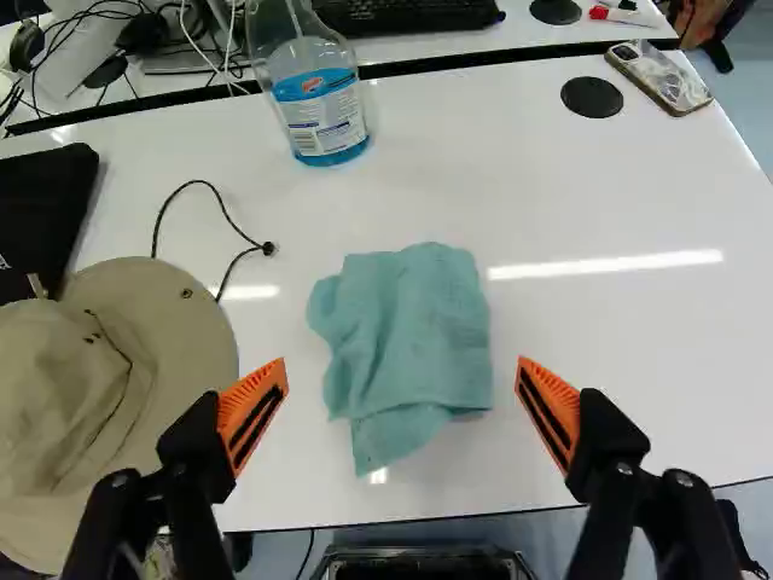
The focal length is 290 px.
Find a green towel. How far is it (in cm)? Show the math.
Location: (406, 319)
Edge pixels: (384, 252), (425, 442)
Apparent size = sqrt((425 - 384)**2 + (442 - 252)**2) = 194 px
Actual size ~ 19.5 cm
Depth = focal length * actual size / apparent size = 290 * 19.5 / 194 = 29.1 cm
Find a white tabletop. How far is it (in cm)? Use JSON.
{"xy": [639, 364], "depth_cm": 29.3}
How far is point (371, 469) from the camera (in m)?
0.247
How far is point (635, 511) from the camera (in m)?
0.090
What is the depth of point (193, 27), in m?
0.444
